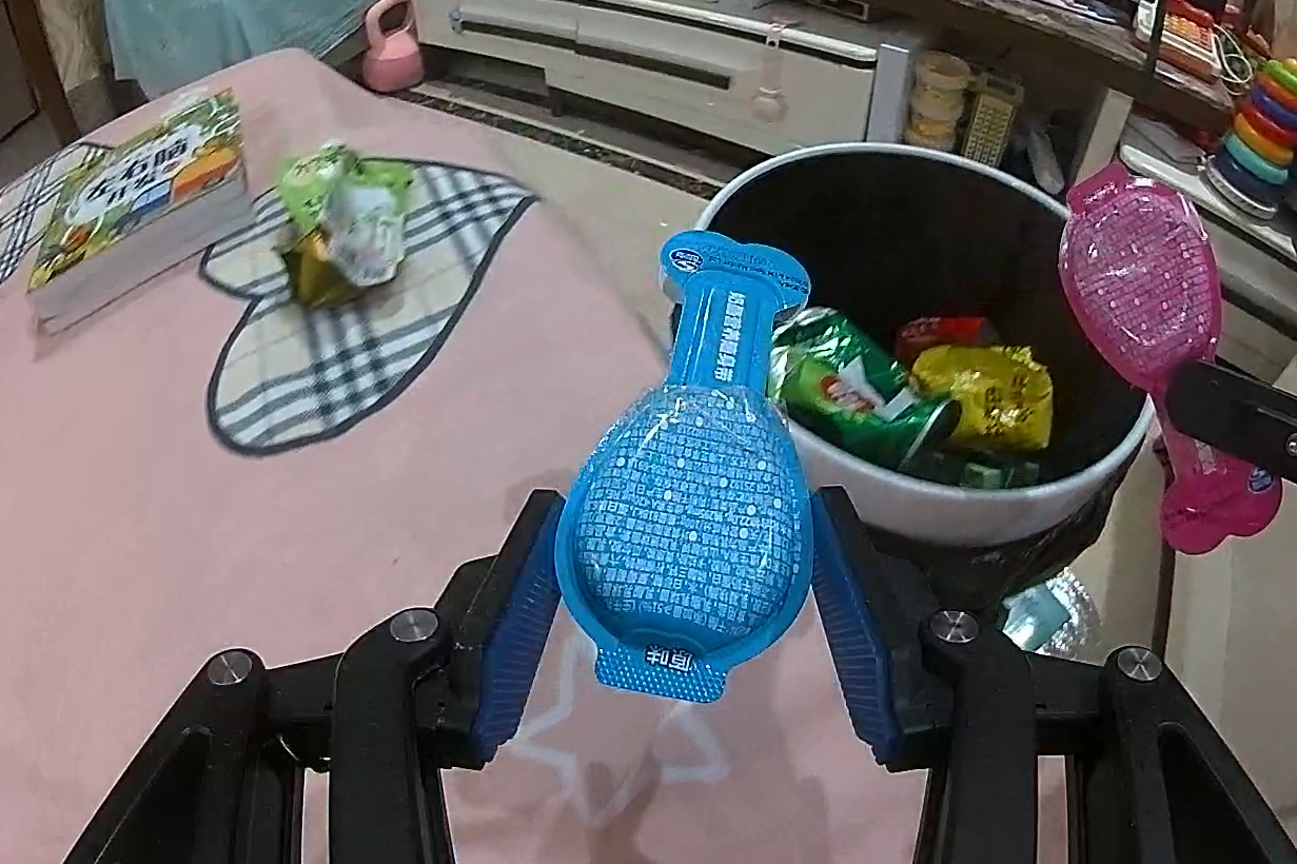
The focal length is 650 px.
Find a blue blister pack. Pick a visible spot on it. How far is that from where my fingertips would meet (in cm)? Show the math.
Where the fingertips would meet: at (680, 509), depth ≈ 13.1 cm
Blue blister pack: at (687, 521), depth ≈ 10.5 cm
Forward = object depth − fingertip depth = 10.5 − 13.1 = -2.6 cm
Right of the fingertips ≈ 0.1 cm
Down from the fingertips ≈ -0.5 cm
Distance = √(forward² + right² + down²) = √((-2.6)² + 0.1² + (-0.5)²) = 2.6 cm
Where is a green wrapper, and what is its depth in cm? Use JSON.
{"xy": [839, 383], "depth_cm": 27.1}
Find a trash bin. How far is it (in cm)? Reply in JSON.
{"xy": [898, 235], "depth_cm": 32.9}
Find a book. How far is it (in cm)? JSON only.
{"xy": [160, 197], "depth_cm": 28.3}
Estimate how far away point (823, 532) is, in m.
0.106
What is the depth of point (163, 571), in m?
0.169
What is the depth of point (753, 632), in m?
0.098
